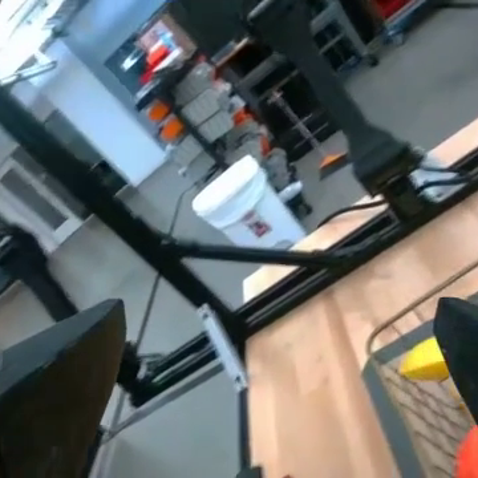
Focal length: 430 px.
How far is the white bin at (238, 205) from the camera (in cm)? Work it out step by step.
True span ≈ 35.5 cm
Opposite edges: (227, 234), (275, 195)
Apparent span = √((275 − 227)² + (234 − 195)²) = 62 px
Depth = focal length × true span ÷ apparent span = 430 × 35.5 ÷ 62 = 246.2 cm
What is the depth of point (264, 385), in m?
0.653
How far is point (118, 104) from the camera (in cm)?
509.4
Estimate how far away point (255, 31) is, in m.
0.601
